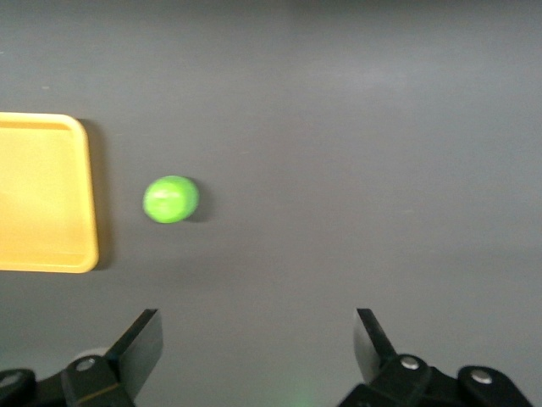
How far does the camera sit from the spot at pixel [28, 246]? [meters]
around 0.581 meters
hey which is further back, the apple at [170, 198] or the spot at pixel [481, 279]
the spot at pixel [481, 279]
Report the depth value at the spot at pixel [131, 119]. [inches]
around 20.9 inches
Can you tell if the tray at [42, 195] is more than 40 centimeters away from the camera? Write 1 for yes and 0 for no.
1
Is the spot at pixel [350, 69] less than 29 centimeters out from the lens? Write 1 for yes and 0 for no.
0
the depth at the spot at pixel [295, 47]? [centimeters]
around 50.1 centimeters
